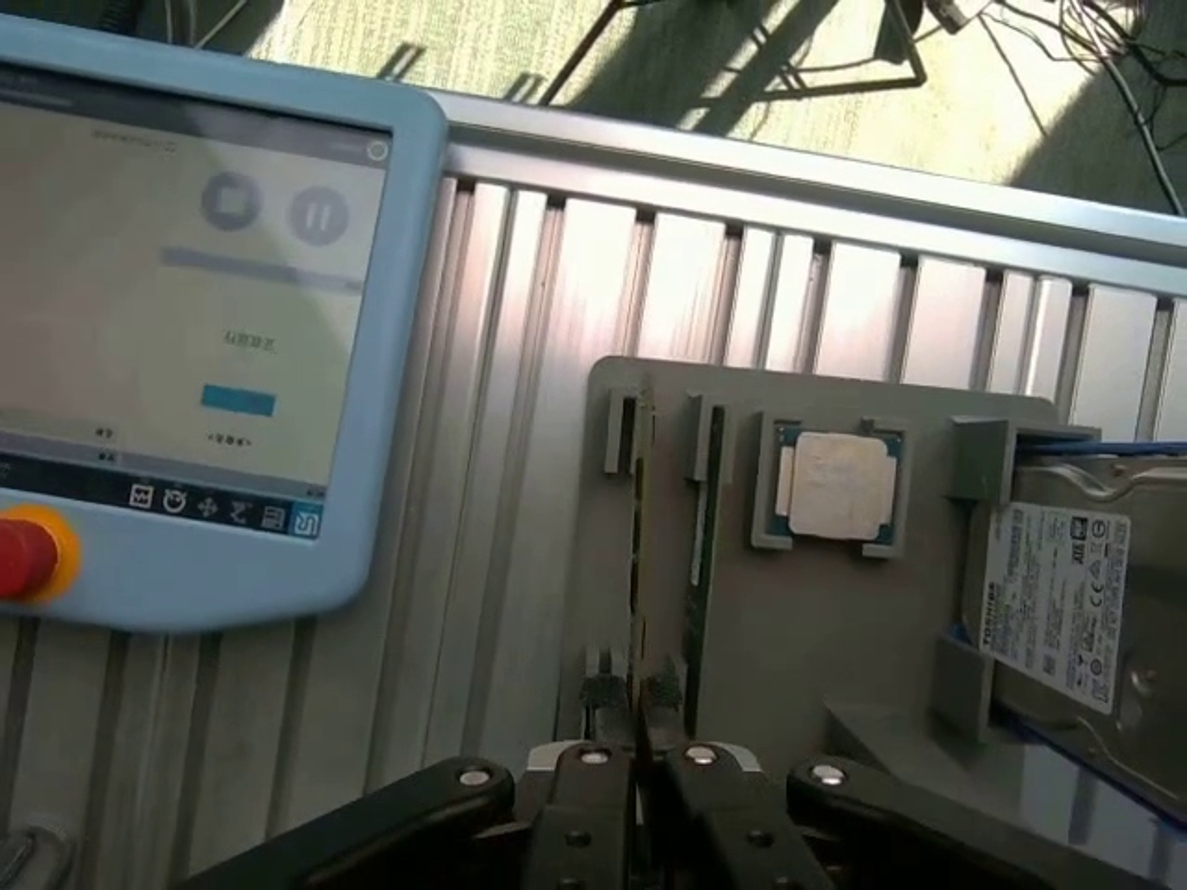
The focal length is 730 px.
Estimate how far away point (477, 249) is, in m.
0.32
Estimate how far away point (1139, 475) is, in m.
0.22
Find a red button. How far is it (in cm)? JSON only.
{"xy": [34, 573], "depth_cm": 25.8}
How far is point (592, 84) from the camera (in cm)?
113.4
